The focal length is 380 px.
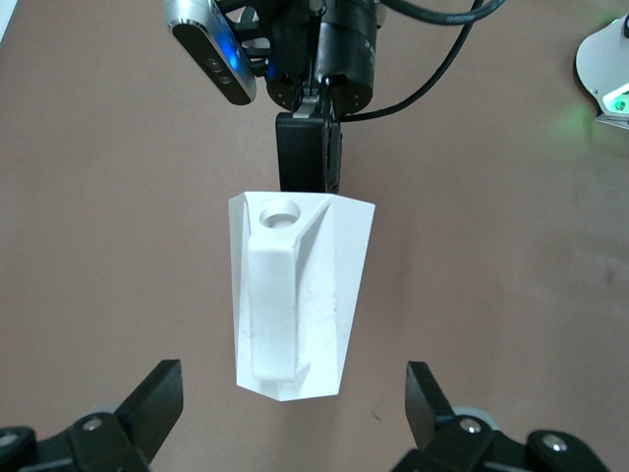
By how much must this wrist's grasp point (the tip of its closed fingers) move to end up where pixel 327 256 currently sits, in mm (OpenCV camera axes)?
(16, -54, 40)

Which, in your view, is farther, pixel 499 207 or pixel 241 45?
pixel 499 207

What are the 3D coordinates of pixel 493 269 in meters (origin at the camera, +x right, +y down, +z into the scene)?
(0.283, 0.048, 0.608)

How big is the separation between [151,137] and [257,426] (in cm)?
45.8

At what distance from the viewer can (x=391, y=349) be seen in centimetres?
57.3

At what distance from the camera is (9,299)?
1.734ft

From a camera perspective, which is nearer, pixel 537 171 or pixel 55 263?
pixel 55 263

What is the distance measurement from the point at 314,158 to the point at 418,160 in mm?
414

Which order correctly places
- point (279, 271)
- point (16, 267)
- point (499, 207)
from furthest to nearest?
1. point (499, 207)
2. point (16, 267)
3. point (279, 271)

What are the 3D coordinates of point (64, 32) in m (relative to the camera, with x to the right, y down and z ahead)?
(-0.398, -0.325, 0.594)

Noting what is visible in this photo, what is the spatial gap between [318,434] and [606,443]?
0.45 m

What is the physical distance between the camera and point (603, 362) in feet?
1.99

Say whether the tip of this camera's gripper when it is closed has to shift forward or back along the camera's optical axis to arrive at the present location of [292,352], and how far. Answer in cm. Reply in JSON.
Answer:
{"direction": "forward", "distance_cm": 3.3}

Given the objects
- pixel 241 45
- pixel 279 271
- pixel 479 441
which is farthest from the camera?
pixel 241 45

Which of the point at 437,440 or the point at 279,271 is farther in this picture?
the point at 279,271

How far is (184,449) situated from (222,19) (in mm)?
529

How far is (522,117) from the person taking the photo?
2.151 ft

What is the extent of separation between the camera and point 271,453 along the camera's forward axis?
0.53 m

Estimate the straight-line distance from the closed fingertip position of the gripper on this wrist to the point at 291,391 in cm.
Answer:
4.3

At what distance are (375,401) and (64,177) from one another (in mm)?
569

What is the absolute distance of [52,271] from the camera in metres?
0.54

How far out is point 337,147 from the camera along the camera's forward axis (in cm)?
27.8

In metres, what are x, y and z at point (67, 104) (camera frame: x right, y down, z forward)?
(-0.383, -0.207, 0.577)

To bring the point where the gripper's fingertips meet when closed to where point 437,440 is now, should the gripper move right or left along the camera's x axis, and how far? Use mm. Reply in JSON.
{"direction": "right", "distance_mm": 42}

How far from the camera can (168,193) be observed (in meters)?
0.57

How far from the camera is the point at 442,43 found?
2.169 feet

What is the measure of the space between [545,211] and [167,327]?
629mm
